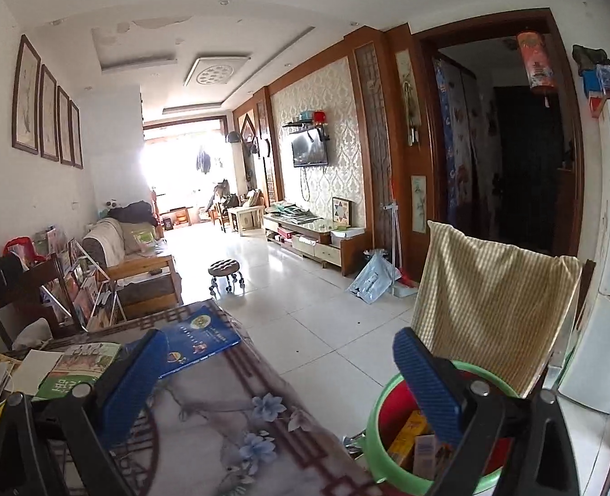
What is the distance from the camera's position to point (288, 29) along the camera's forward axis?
208.9cm

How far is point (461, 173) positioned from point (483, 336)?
2.225 meters

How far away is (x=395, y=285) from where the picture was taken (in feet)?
7.289

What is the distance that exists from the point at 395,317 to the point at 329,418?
100.0cm

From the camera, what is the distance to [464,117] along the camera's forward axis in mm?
2168

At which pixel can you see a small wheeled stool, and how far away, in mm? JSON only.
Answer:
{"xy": [225, 273], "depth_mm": 2584}

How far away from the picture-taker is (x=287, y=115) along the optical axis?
11.649ft

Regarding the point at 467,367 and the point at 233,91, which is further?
the point at 233,91

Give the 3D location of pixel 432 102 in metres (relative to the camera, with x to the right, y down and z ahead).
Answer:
(1.029, -1.141, 1.812)

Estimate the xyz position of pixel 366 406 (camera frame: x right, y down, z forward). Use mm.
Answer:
(317, 769, 1180)

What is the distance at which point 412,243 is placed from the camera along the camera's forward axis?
7.692 ft

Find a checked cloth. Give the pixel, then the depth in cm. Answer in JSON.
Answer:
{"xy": [491, 302], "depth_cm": 51.5}

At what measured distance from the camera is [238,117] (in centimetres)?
487.5

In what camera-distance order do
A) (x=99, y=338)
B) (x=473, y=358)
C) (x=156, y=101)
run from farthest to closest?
(x=156, y=101)
(x=99, y=338)
(x=473, y=358)

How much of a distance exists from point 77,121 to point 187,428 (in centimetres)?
338.2

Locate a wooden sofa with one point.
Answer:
[134,257]

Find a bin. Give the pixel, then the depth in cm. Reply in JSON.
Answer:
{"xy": [393, 469], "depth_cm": 23.0}

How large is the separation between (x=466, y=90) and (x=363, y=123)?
1.236m

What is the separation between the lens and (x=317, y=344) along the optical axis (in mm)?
1720

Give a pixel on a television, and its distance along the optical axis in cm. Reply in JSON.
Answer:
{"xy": [309, 151], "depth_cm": 323.7}

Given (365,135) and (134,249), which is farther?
(134,249)

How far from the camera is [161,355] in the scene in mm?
94
